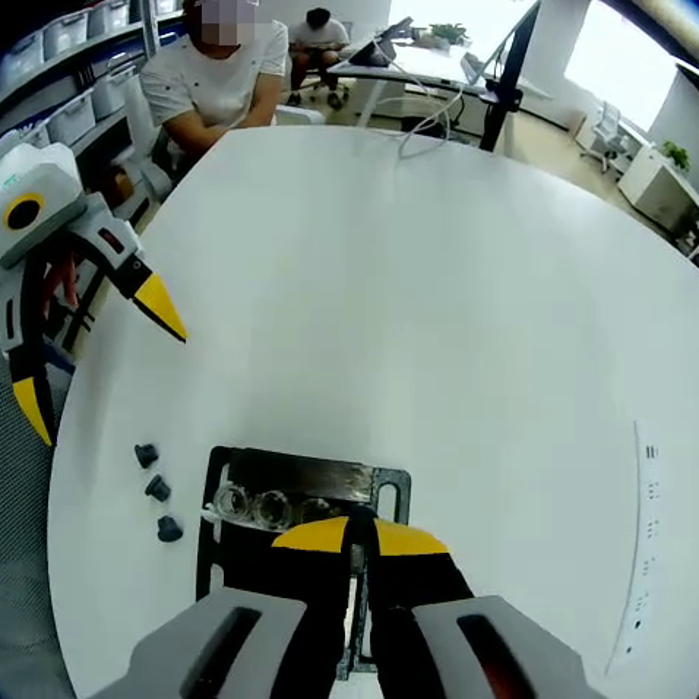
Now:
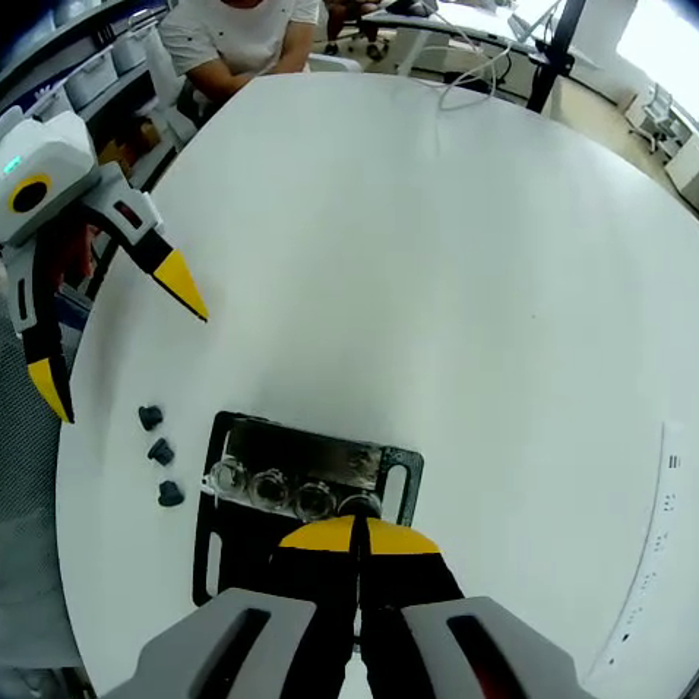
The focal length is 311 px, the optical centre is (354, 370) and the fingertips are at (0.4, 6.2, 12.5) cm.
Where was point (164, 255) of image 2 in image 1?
[144, 277]
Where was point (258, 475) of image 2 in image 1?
[260, 496]
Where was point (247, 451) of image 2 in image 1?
[246, 476]
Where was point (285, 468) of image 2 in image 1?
[285, 489]
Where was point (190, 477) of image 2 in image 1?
[189, 511]
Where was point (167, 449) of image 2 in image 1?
[164, 485]
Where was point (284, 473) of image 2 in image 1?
[284, 492]
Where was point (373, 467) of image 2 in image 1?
[366, 481]
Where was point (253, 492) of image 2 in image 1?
[257, 513]
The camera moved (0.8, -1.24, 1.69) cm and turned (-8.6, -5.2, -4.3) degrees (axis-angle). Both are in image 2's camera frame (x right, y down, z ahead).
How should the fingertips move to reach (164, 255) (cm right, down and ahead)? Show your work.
Same point in image 1: (144, 277)
Lens distortion: too large to triangulate
Depth ≈ 15.4 cm
Right of the camera ≈ -11.6 cm
Down from the camera ≈ -7.0 cm
Offset = (right, down, depth) - fingertips = (-11.6, -7.0, 15.4) - (0.4, 6.2, 12.5) = (-12.0, -13.2, 2.9) cm
Between the fingers? no
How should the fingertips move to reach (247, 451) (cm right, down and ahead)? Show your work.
Same point in image 1: (246, 476)
Lens distortion: too large to triangulate
Depth ≈ 14.7 cm
Right of the camera ≈ -5.4 cm
Down from the camera ≈ 4.1 cm
Offset = (right, down, depth) - fingertips = (-5.4, 4.1, 14.7) - (0.4, 6.2, 12.5) = (-5.8, -2.1, 2.2) cm
Between the fingers? no
